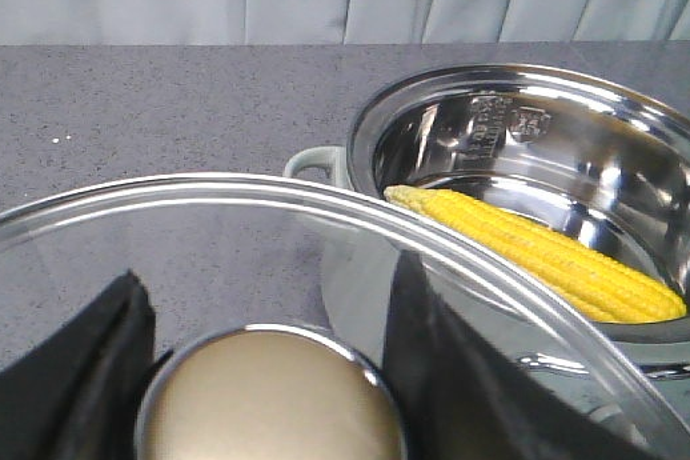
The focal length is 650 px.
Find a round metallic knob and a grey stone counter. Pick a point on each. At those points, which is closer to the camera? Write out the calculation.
Round metallic knob: at (271, 431), depth: about 9.4 cm
Grey stone counter: at (56, 102), depth: about 64.5 cm
Depths: 9.4 < 64.5
Closer to the camera: round metallic knob
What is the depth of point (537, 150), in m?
0.47
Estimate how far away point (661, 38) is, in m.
0.81
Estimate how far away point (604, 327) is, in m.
0.29
